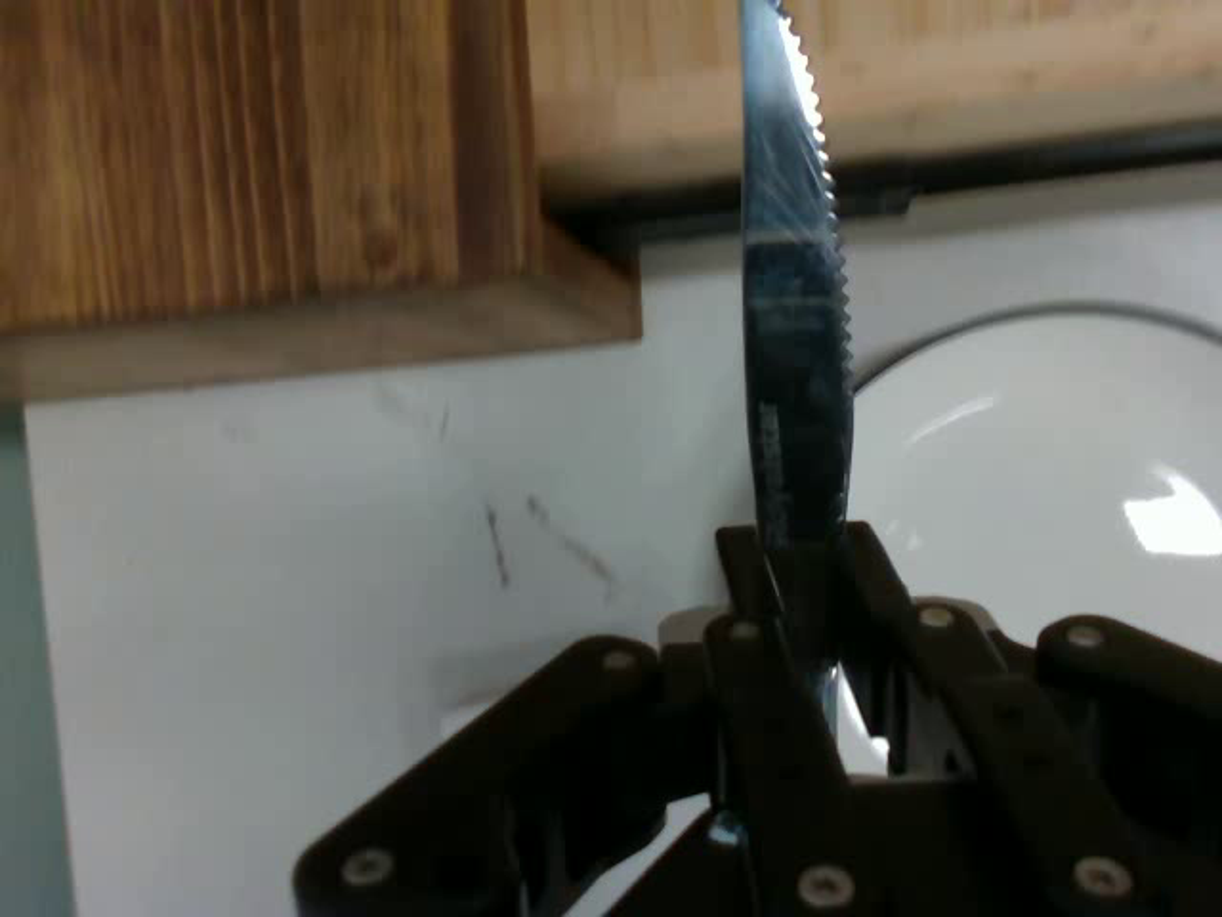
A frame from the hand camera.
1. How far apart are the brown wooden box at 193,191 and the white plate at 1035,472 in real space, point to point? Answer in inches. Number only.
9.6
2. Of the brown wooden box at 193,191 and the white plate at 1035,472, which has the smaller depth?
brown wooden box
